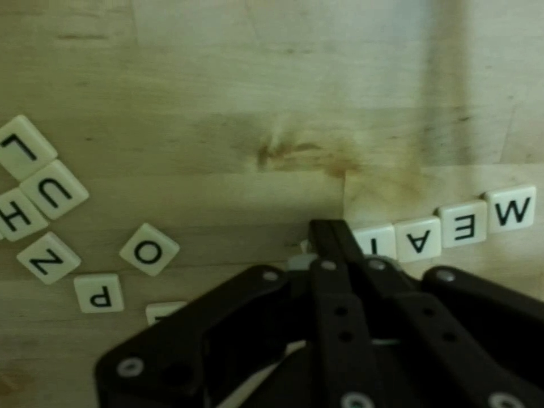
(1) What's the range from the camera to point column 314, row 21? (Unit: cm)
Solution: Roughly 13.9cm
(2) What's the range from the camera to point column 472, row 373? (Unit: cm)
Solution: Roughly 7.7cm
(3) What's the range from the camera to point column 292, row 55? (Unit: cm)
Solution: Roughly 14.3cm
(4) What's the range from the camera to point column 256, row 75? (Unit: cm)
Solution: Roughly 14.5cm
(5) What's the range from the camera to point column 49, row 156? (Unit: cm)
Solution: Roughly 14.8cm
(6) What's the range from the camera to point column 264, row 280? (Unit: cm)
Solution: Roughly 11.7cm
